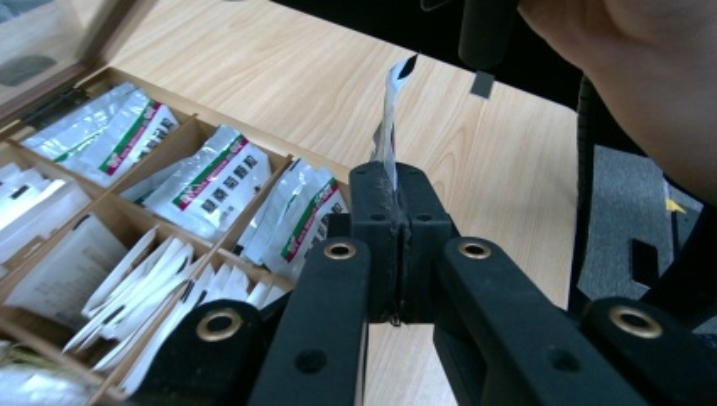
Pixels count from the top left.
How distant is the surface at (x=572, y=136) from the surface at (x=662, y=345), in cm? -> around 38.4 cm
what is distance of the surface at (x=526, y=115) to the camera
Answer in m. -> around 0.391 m
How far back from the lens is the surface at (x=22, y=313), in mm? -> around 164 mm
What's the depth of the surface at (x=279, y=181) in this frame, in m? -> around 0.204 m
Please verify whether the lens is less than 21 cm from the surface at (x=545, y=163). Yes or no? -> no
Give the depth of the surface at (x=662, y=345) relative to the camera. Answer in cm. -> around 5.3 cm
